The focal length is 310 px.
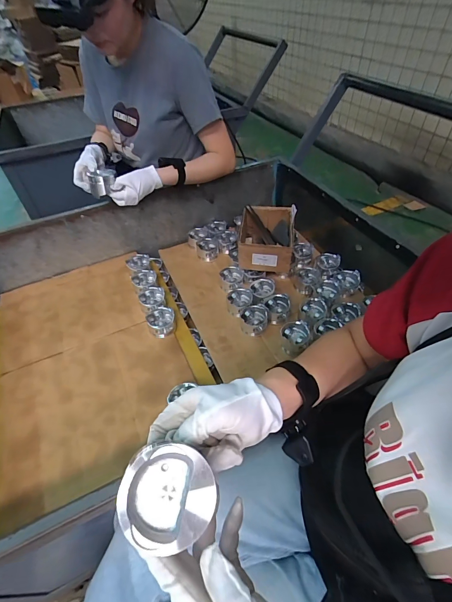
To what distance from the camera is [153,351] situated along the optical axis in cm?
78.6

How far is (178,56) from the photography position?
2.576 ft

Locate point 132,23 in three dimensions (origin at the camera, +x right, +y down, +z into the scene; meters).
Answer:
(-0.222, -0.659, 0.736)

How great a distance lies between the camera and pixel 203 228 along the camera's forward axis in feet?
3.543

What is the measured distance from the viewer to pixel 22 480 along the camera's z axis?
0.610m

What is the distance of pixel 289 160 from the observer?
1.097 metres

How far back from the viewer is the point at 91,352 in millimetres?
798

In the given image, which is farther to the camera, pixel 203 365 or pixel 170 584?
pixel 203 365

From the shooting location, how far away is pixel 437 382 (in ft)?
0.762

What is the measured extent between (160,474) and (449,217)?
2.170 m

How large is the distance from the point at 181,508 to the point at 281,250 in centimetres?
69.0

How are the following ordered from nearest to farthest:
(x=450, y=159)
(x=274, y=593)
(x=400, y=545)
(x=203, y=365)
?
1. (x=400, y=545)
2. (x=274, y=593)
3. (x=203, y=365)
4. (x=450, y=159)

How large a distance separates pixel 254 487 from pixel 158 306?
51.4 centimetres

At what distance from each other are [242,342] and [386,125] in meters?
2.446

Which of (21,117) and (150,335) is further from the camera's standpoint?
(21,117)

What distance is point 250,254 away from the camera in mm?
860

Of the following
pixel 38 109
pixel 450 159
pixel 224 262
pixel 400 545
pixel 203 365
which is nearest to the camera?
pixel 400 545

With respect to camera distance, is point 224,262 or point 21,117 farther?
point 21,117

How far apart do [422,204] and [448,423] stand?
212.4 cm

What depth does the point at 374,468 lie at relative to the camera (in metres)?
0.271

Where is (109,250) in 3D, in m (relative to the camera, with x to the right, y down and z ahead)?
(-0.380, -0.164, 1.014)

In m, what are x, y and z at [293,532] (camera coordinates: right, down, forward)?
(0.094, 0.324, 0.433)

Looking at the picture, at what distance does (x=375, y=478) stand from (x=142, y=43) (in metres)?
1.031
